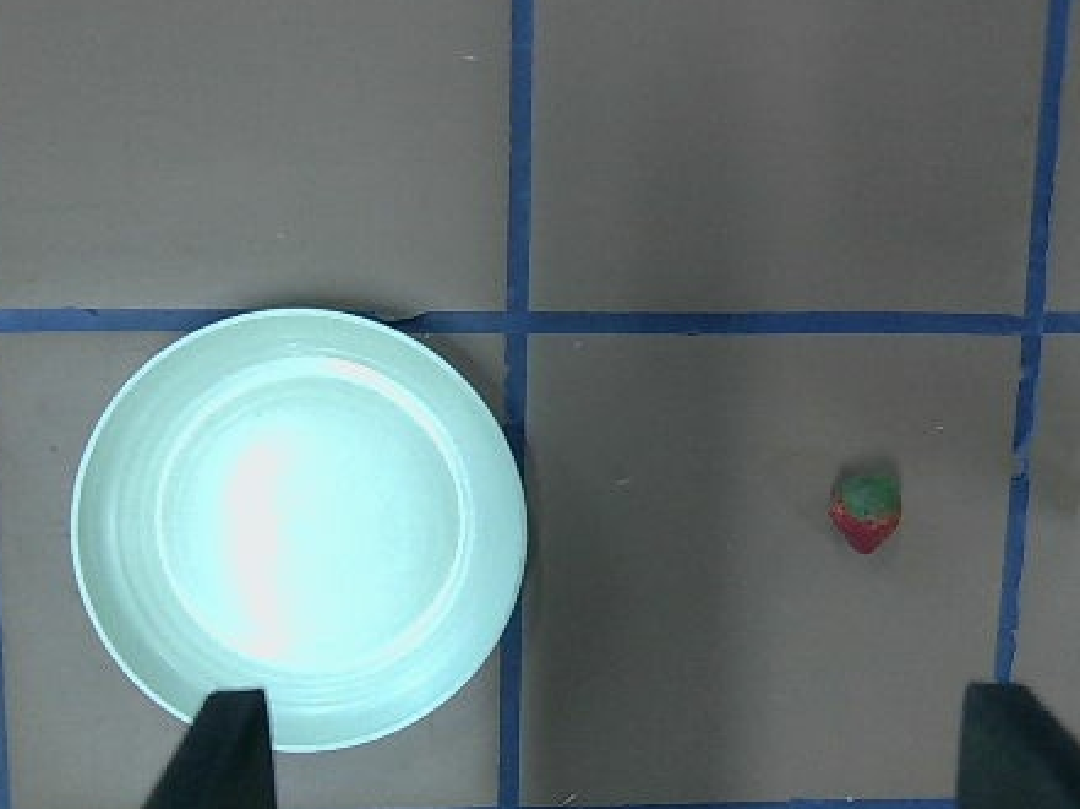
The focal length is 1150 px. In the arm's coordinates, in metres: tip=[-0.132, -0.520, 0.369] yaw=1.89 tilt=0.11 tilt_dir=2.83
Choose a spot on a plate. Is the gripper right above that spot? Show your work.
Plate: at (302, 520)
Spot straight below the gripper: (524, 423)
Gap right in the picture ≈ -0.100 m
Gap up in the picture ≈ -0.042 m
Picture right, in the arm's axes = (cos(yaw), sin(yaw)) = (cos(1.89), sin(1.89)) = (-0.314, 0.949)
Picture up, in the arm's axes = (-sin(yaw), cos(yaw)) = (-0.949, -0.314)
Move = gap right × picture right + gap up × picture up = -0.100 × (-0.314, 0.949) + (-0.042) × (-0.949, -0.314) = (0.071, -0.082) m
Target = tip + move = (-0.132, -0.520) + (0.071, -0.082) = (-0.061, -0.602) m
Length of the move = √(0.071² + (-0.082)²) = 0.108 m
Lined up (within 0.02 m)? 0.108 ≥ 0.02, so no
